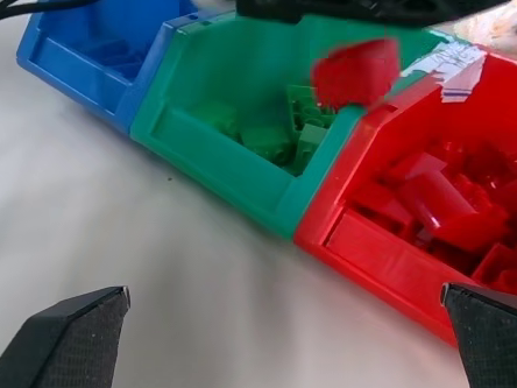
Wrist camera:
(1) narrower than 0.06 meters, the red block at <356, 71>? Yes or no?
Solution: yes
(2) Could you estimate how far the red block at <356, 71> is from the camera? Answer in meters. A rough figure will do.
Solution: 0.20 meters
